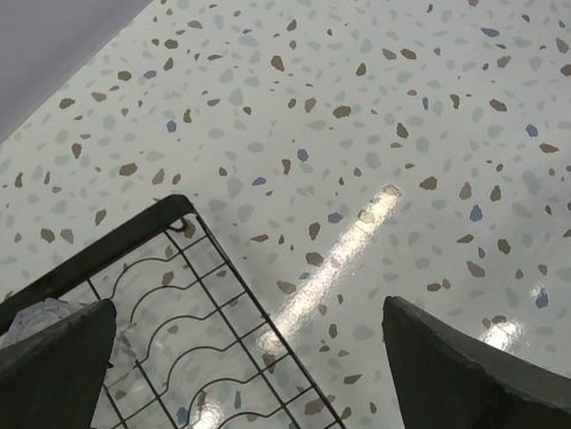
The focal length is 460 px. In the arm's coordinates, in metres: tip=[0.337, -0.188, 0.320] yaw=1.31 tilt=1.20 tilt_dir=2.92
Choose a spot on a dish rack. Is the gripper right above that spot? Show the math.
Dish rack: at (211, 415)
Spot straight below the gripper: (294, 366)
Offset right in the picture ≈ -0.078 m
Offset up in the picture ≈ -0.045 m
Picture right, in the arm's axes = (cos(yaw), sin(yaw)) = (cos(1.31), sin(1.31)) = (0.258, 0.966)
Picture up, in the arm's axes = (-sin(yaw), cos(yaw)) = (-0.966, 0.258)
Move = offset right · picture right + offset up · picture up = -0.078 · (0.258, 0.966) + (-0.045) · (-0.966, 0.258) = (0.023, -0.087) m
Goal = tip + move = (0.337, -0.188) + (0.023, -0.087) = (0.360, -0.275) m
Length of the move = √(0.023² + (-0.087)²) = 0.090 m
Lined up (within 0.02 m)? 0.090 ≥ 0.02, so no
